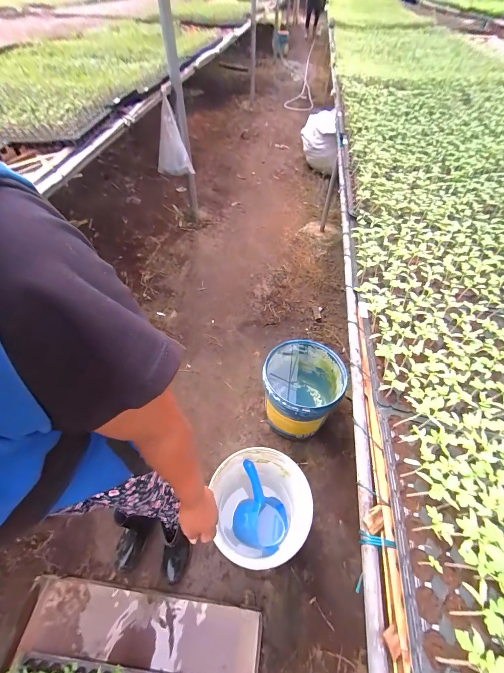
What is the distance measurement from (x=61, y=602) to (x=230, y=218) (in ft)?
7.50

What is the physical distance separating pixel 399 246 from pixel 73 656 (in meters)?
1.41

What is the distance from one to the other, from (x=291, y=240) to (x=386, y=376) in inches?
74.12

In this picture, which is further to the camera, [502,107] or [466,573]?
[502,107]

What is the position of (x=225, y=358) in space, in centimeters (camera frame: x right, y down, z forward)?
(-14.5, 11.8, 158.5)

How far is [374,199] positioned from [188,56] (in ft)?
6.88

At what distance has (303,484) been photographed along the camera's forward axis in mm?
919

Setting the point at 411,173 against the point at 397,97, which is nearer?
the point at 411,173

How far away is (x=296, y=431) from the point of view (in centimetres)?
114.9

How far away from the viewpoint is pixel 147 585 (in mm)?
935

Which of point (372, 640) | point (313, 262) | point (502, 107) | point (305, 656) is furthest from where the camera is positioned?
point (313, 262)

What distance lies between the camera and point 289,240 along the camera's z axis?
218.3 centimetres

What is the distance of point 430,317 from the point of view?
55.2 cm

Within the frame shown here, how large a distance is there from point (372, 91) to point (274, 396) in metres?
1.50

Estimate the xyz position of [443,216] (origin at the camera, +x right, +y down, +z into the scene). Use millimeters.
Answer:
(509, -318, 777)

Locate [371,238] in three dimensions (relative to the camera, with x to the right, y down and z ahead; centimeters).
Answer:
(29.9, -24.7, 73.4)

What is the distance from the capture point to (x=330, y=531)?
1.05 m

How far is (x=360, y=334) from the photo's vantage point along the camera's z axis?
1.991 ft

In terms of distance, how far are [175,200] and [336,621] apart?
2.72 metres

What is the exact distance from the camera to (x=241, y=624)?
0.87m

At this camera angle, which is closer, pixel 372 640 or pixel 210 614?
pixel 372 640

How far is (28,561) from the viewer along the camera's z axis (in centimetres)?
97.0

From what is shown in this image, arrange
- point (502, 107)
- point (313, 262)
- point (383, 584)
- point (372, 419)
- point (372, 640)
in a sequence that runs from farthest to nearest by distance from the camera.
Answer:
point (313, 262)
point (502, 107)
point (372, 419)
point (383, 584)
point (372, 640)
